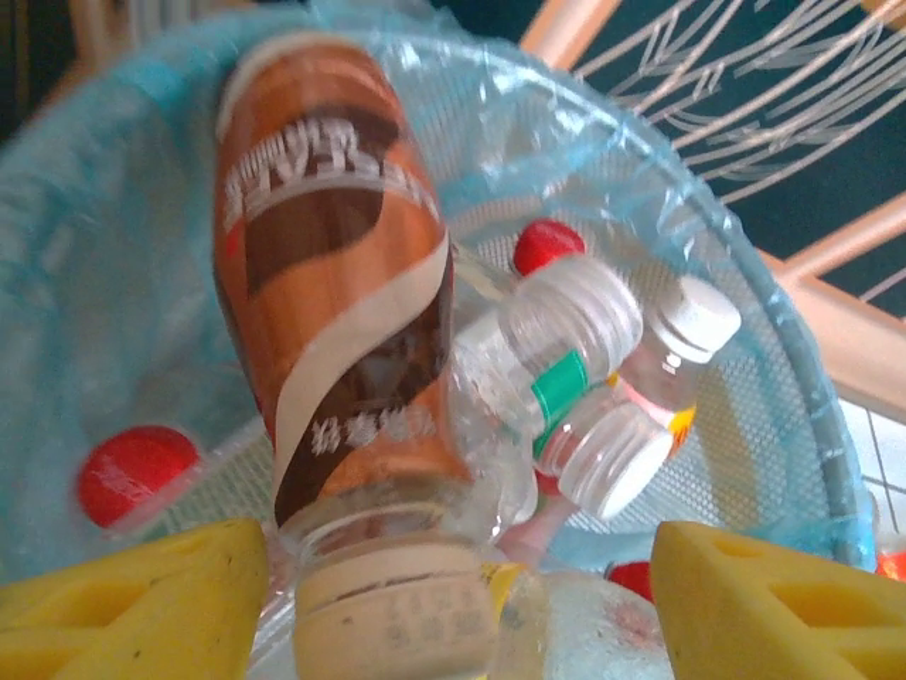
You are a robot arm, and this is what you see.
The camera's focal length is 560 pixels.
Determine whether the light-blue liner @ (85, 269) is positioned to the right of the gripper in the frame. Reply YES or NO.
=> NO
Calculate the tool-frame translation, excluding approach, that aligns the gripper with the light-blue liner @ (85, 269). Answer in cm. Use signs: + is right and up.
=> (-9.1, 2.8)
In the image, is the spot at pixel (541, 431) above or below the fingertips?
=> above
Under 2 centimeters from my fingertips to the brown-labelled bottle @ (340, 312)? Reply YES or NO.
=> NO
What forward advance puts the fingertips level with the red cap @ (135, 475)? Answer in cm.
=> 4.6
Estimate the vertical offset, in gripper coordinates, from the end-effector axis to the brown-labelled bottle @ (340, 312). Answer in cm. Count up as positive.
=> 3.0
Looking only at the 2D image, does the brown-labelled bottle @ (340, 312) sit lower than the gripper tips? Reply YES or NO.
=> NO
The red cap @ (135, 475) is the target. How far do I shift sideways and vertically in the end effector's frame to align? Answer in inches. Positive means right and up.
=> (-3.3, -0.9)
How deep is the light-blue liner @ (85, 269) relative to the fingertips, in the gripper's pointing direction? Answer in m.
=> 0.060
